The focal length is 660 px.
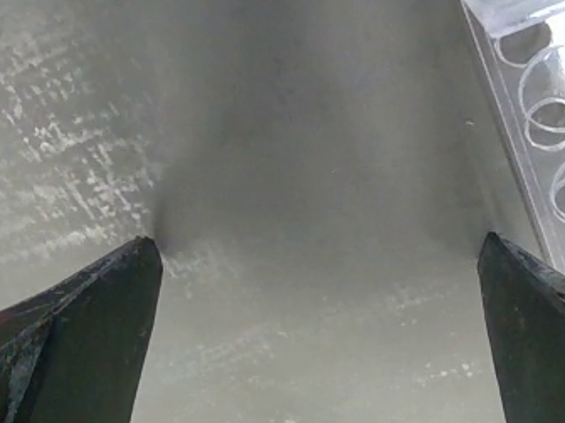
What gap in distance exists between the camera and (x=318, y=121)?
0.140 metres

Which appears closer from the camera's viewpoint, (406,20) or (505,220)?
(406,20)

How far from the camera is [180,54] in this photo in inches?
5.31

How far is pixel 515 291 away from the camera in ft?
0.398

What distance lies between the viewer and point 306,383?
17.8cm

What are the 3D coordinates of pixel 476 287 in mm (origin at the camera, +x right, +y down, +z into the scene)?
(47, 18, 158)

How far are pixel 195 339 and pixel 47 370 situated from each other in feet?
0.265

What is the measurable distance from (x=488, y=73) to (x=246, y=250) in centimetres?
6.9

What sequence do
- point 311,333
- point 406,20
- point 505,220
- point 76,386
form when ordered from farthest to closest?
point 311,333 → point 505,220 → point 406,20 → point 76,386

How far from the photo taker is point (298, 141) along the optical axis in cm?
14.2

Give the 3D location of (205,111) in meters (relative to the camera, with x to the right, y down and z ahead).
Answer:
(-0.016, -0.021, 0.141)

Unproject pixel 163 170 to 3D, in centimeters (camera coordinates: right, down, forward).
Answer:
(-2.6, -0.9, 14.9)

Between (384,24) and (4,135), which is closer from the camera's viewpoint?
(384,24)

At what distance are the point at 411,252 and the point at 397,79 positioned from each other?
0.141 ft

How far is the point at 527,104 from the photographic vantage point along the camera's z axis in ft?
0.437

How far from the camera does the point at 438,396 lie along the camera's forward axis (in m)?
0.177

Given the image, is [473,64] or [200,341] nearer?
[473,64]

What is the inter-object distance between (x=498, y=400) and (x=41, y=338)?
0.127 m

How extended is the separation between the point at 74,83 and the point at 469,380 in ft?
0.399

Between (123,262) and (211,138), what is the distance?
34mm

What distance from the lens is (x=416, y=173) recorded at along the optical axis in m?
0.144

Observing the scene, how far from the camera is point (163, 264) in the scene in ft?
0.532

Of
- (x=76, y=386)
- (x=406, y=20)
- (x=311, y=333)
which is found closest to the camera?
(x=76, y=386)
